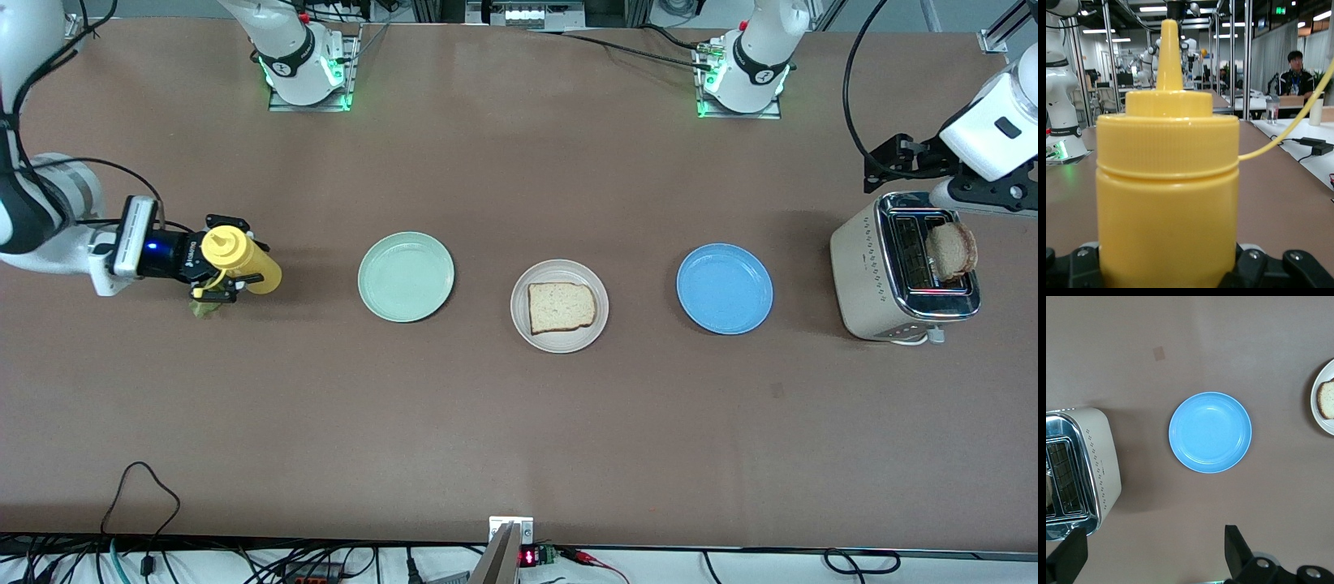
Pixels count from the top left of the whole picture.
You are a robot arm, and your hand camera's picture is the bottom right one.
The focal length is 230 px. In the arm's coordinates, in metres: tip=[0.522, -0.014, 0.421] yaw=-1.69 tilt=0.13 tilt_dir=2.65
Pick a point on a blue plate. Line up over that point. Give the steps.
Blue plate: pixel (1210, 432)
Spot straight below the gripper: (1176, 431)
Offset right in the picture ≈ 0.085 m
Offset up in the picture ≈ -0.005 m
Picture right, in the arm's axes = (cos(yaw), sin(yaw)) = (cos(-1.69), sin(-1.69)) = (-0.119, -0.993)
Picture up, in the arm's axes = (-sin(yaw), cos(yaw)) = (0.993, -0.119)
Move = offset right × picture right + offset up × picture up = 0.085 × (-0.119, -0.993) + (-0.005) × (0.993, -0.119) = (-0.015, -0.084) m
Target = tip + move = (0.522, -0.014) + (-0.015, -0.084) = (0.507, -0.098) m
Distance to move = √((-0.015)² + (-0.084)²) = 0.085 m
Lined up already (within 0.02 m)? 0.085 ≥ 0.02, so no
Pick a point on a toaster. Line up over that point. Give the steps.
Toaster: pixel (1101, 458)
Spot straight below the gripper: (1176, 431)
Offset right in the picture ≈ -0.152 m
Offset up in the picture ≈ -0.035 m
Picture right, in the arm's axes = (cos(yaw), sin(yaw)) = (cos(-1.69), sin(-1.69)) = (-0.119, -0.993)
Picture up, in the arm's axes = (-sin(yaw), cos(yaw)) = (0.993, -0.119)
Move = offset right × picture right + offset up × picture up = -0.152 × (-0.119, -0.993) + (-0.035) × (0.993, -0.119) = (-0.017, 0.155) m
Target = tip + move = (0.522, -0.014) + (-0.017, 0.155) = (0.505, 0.141) m
Distance to move = √((-0.017)² + 0.155²) = 0.156 m
Lined up already (within 0.02 m)? 0.156 ≥ 0.02, so no
